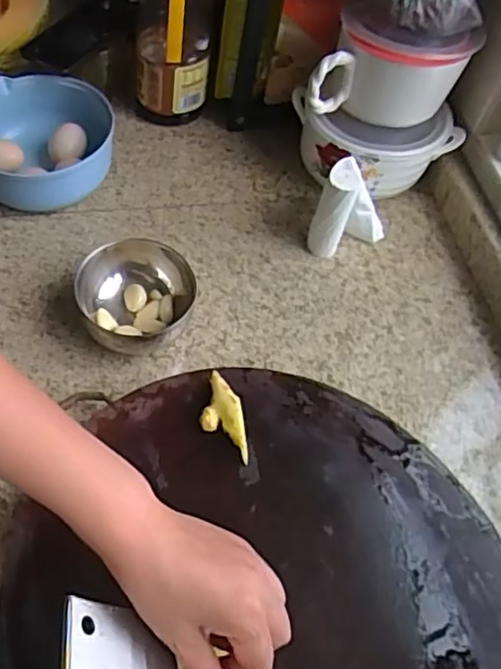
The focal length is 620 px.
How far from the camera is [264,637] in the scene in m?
0.368

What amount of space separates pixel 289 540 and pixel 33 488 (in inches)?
8.22

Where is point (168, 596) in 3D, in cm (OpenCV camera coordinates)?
(-5.0, 15.0, 36.5)

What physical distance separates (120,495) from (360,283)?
0.401 meters

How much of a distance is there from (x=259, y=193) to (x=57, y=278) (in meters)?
0.261

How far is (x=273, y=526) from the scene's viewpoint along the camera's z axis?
1.599 ft

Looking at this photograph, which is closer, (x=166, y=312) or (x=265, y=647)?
(x=265, y=647)

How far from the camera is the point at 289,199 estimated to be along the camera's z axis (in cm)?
73.6

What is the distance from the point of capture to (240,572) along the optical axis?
0.377 metres

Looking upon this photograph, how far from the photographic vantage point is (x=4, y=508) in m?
0.498

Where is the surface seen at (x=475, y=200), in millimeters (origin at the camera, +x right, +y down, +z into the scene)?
(232, -146, 707)

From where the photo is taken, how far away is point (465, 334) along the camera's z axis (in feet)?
2.184

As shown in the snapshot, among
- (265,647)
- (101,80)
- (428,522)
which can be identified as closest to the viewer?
(265,647)

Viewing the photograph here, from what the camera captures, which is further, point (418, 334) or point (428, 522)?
point (418, 334)

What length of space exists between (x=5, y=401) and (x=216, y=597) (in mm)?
163

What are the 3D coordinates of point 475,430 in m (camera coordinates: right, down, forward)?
(0.193, 0.083, 0.607)

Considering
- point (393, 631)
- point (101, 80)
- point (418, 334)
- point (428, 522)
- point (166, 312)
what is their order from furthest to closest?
point (101, 80) > point (418, 334) > point (166, 312) > point (428, 522) > point (393, 631)

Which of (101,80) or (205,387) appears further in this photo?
(101,80)

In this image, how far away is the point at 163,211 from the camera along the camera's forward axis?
698 mm

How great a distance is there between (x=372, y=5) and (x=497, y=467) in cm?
44.6

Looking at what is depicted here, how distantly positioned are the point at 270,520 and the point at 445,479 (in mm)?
145

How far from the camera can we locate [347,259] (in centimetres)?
70.1

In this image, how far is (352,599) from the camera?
1.537 ft
